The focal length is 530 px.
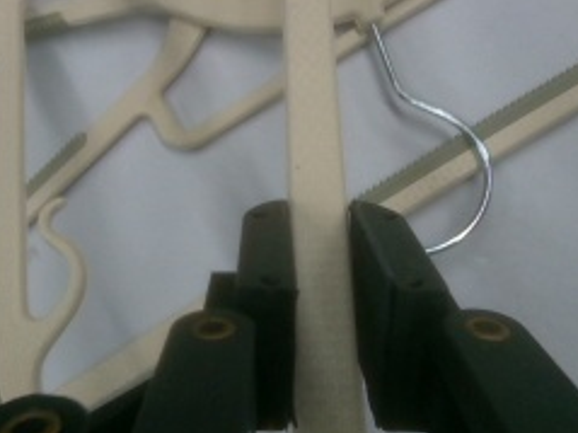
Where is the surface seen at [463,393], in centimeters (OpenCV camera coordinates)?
(2.0, 2.0, 6.2)

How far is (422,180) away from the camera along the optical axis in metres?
0.163

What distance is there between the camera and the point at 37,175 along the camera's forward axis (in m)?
0.183

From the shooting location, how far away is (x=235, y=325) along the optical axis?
7.1 centimetres

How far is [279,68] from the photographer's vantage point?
0.181 m

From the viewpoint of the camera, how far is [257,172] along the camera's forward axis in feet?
0.569

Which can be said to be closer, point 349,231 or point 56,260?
point 349,231

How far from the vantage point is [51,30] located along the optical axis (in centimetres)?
19.8

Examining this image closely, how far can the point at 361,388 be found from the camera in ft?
0.287

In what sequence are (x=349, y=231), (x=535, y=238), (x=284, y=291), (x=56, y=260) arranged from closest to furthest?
(x=284, y=291) → (x=349, y=231) → (x=535, y=238) → (x=56, y=260)

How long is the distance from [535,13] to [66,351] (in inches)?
7.41

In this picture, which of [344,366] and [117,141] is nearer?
[344,366]

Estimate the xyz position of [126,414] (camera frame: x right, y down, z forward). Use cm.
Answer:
(-2.0, 2.4, 6.3)

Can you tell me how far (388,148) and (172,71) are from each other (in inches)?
3.15

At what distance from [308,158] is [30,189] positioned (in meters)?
0.118

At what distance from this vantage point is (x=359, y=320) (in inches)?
3.51

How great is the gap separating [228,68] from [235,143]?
2.9 cm
